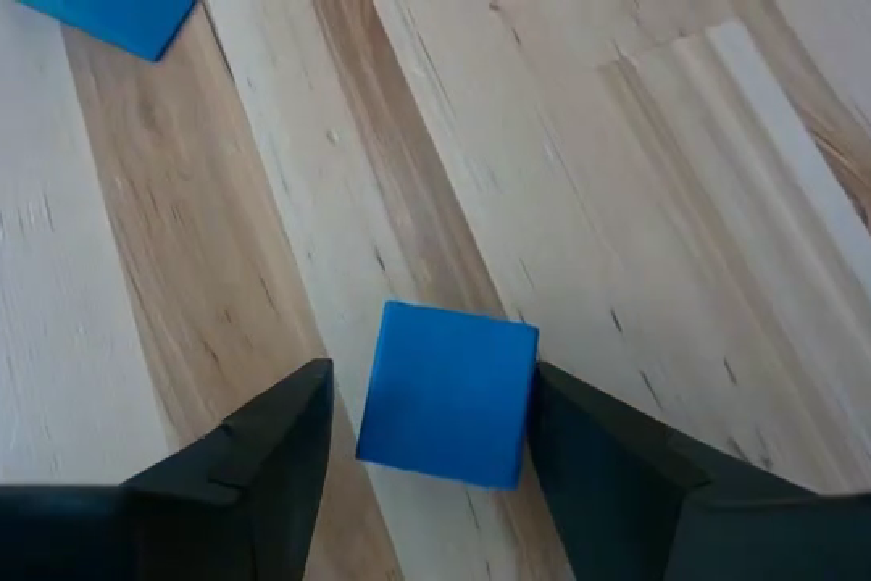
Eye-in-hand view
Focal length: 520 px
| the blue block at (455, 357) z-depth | 101 millimeters |
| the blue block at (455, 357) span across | 30 millimeters |
